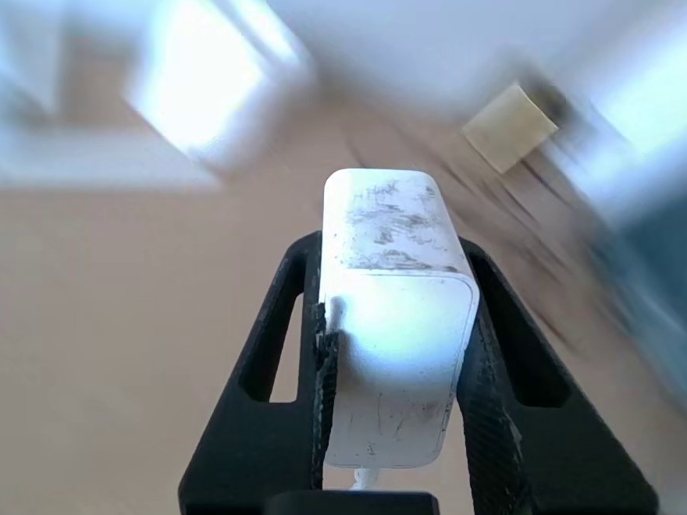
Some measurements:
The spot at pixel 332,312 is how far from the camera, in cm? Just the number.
9.6

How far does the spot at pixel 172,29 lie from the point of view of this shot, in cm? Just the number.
36.4

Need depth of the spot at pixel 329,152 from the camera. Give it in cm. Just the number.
54.9

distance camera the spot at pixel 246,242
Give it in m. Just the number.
0.415

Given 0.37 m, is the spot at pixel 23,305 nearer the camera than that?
yes

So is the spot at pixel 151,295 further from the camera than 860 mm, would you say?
no

